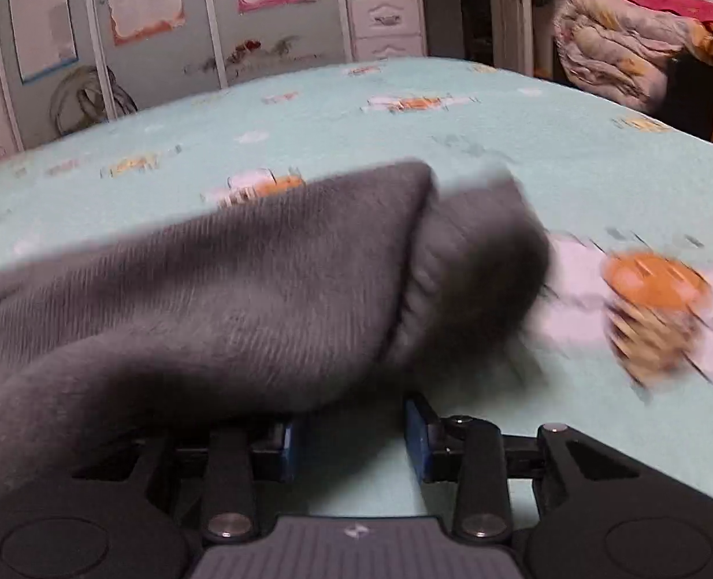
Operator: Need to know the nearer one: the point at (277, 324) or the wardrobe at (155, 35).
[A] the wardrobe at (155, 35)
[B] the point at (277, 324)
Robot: [B]
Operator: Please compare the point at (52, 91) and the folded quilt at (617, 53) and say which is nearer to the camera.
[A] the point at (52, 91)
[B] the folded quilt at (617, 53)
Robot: [B]
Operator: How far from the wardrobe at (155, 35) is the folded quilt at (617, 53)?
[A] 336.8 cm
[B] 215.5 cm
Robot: [B]
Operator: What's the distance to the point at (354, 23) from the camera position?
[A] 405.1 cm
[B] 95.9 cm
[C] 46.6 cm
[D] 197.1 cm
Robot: [D]
